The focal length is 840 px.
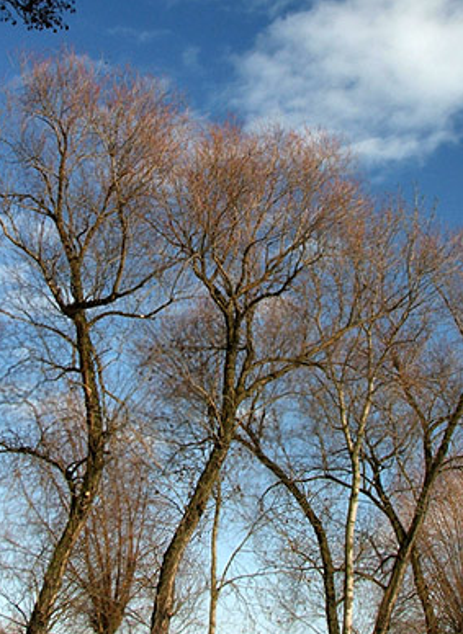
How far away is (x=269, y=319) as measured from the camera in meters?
16.5

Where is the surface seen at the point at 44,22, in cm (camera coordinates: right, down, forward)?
(-171, -270, 754)

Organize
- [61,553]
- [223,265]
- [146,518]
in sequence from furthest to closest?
[146,518], [223,265], [61,553]

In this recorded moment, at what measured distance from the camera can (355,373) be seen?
16.6 m

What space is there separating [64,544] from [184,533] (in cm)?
185

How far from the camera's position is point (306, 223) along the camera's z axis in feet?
47.9

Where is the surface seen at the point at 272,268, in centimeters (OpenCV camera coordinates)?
(71, -84, 1444)

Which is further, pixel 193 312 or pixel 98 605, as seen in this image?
pixel 98 605

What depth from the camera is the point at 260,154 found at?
14.5 m

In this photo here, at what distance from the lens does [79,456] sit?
1398 centimetres

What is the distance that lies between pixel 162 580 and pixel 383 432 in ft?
21.2

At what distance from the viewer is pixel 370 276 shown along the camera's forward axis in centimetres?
1630

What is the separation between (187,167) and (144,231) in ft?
4.31

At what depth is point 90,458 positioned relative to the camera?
12689mm

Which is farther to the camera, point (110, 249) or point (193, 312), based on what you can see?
point (193, 312)

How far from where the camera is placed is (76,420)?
523 inches

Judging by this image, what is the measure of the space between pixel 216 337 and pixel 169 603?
484 centimetres

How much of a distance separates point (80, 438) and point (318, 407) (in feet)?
17.8

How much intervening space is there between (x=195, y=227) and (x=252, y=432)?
4.51m

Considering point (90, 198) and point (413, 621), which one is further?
point (413, 621)

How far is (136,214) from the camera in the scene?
13.5 m

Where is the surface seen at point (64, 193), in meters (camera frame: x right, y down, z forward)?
(-2.65, -1.96, 13.29)

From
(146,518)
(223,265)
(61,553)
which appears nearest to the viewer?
(61,553)
